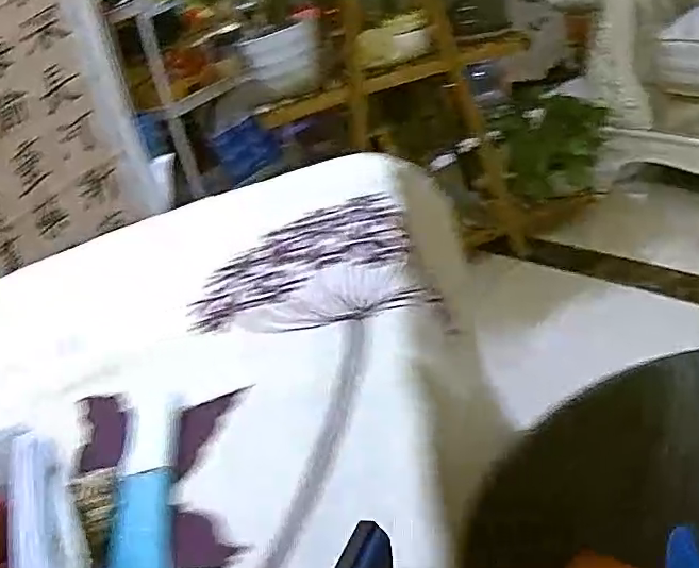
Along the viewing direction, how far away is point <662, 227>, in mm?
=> Approximately 1394 millimetres.
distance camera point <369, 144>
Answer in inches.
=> Approximately 54.1 inches.
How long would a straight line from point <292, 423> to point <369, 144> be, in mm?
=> Approximately 1198 millimetres.
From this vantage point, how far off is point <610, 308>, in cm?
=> Approximately 121.2 centimetres.
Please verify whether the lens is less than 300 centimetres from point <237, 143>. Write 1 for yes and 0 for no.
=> 1
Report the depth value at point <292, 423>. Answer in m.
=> Approximately 0.227 metres.
